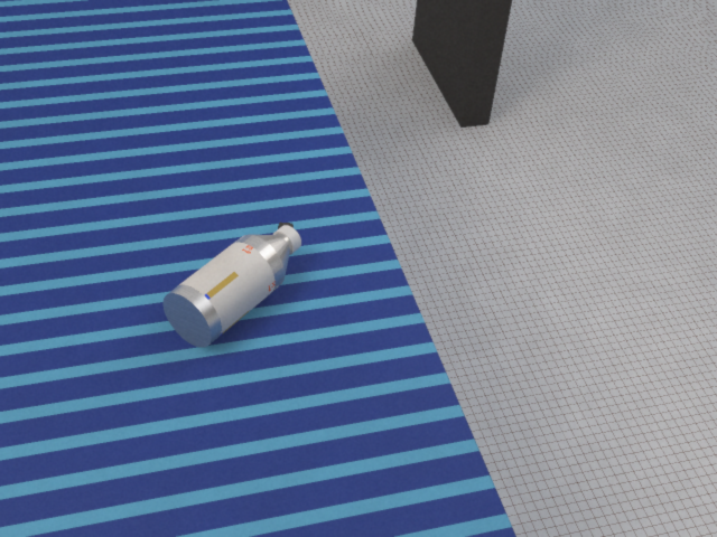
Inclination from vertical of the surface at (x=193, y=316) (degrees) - 0 degrees
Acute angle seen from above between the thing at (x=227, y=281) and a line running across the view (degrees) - 53 degrees
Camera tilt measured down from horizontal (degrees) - 44 degrees
